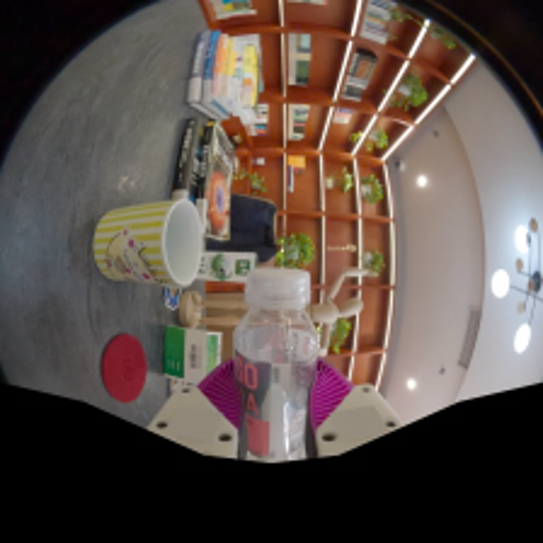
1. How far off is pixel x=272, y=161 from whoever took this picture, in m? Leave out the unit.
2.386
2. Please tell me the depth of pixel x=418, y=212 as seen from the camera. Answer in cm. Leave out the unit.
189.5
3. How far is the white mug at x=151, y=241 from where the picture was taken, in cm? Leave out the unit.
13.6
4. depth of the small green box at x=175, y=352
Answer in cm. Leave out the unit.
27.5
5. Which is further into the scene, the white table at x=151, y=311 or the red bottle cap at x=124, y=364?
white table
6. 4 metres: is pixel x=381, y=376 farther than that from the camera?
nope
